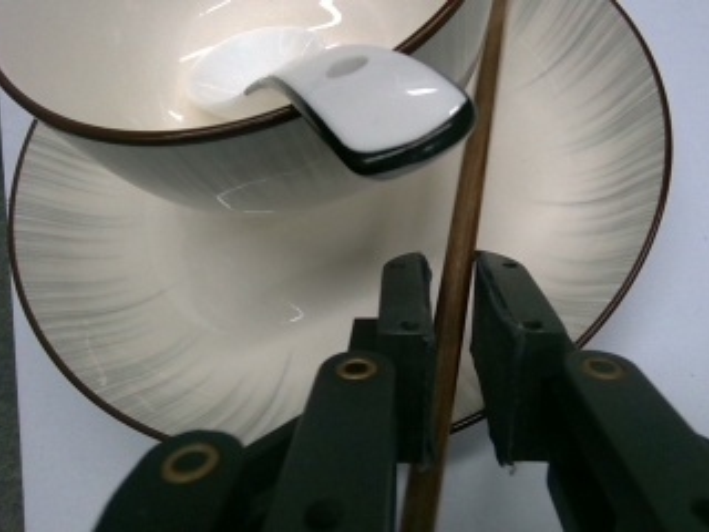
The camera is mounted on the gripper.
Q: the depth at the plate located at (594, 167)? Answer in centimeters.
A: The plate located at (594, 167) sits about 13 centimeters away.
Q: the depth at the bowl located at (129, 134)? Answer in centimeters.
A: The bowl located at (129, 134) sits about 9 centimeters away.
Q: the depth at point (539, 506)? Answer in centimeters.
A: Point (539, 506) sits about 11 centimeters away.
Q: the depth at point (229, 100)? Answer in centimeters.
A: Point (229, 100) sits about 15 centimeters away.
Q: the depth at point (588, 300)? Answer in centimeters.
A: Point (588, 300) sits about 11 centimeters away.
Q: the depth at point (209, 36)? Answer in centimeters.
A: Point (209, 36) sits about 15 centimeters away.
